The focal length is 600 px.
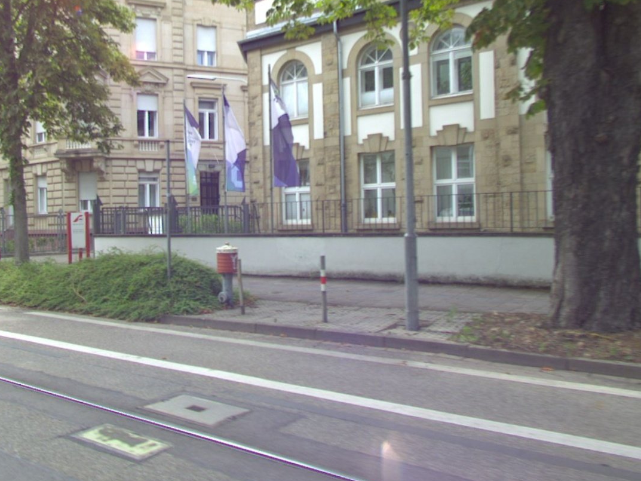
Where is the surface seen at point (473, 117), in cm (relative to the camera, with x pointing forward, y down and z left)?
(1822, -349, -434)

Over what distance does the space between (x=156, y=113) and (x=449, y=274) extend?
838 inches

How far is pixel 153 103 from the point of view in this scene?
29.3 meters

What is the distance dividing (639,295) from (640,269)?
272 millimetres

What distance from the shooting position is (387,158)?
20286 mm

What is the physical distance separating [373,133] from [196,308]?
1152 cm

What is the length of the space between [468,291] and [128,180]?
21.2 metres

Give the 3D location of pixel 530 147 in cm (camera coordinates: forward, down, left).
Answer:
(1749, -248, -562)

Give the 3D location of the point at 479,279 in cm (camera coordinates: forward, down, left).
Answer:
(1217, 71, -296)

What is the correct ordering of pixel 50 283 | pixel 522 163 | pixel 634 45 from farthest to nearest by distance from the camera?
pixel 522 163 > pixel 50 283 > pixel 634 45

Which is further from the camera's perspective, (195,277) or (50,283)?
(50,283)

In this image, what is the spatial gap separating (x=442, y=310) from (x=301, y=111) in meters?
13.3

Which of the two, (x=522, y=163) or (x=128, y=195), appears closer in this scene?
(x=522, y=163)

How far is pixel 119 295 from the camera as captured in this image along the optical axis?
10677 mm

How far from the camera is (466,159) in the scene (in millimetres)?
19102

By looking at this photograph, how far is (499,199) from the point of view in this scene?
17892 mm

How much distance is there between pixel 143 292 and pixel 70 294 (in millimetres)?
2041

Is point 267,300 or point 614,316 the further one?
point 267,300

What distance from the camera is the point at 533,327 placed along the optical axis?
7603mm

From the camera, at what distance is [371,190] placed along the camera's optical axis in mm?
20237

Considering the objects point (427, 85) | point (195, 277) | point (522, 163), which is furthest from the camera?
point (427, 85)

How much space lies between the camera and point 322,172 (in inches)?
816

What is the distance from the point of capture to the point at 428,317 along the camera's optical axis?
8.64 m
